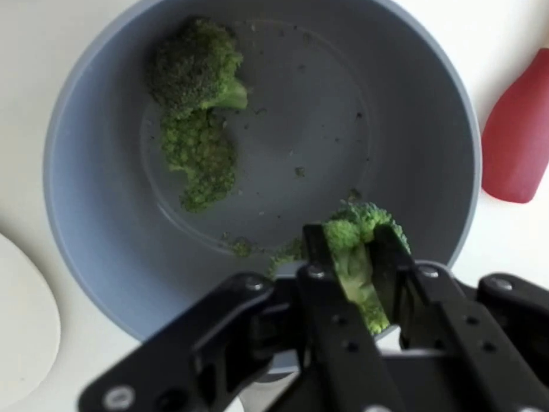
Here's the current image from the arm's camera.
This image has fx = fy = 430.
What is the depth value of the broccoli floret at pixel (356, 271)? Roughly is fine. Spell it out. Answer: Six inches
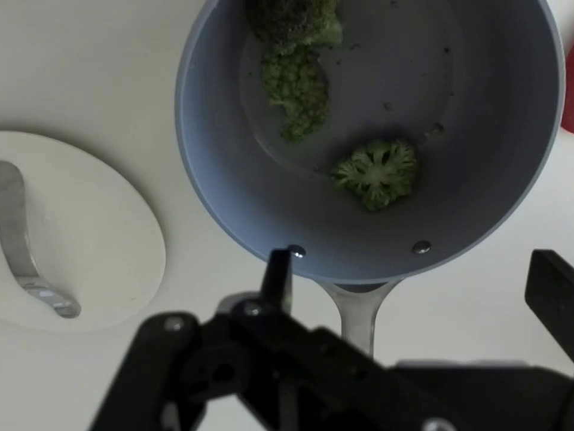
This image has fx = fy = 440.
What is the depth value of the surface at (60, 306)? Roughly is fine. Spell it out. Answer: Sixteen inches
